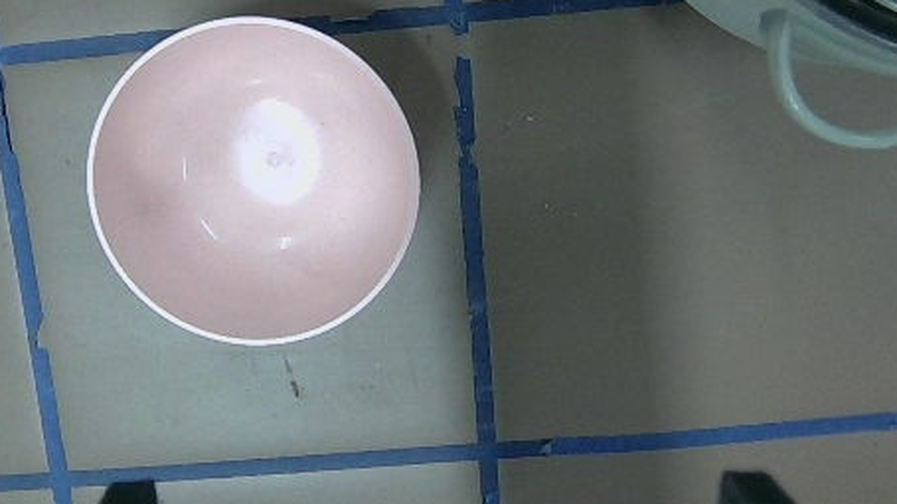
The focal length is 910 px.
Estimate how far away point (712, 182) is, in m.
0.470
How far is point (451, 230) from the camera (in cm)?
47.9
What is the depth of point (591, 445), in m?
0.497
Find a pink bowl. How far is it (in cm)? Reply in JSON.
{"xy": [257, 184], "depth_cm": 47.0}
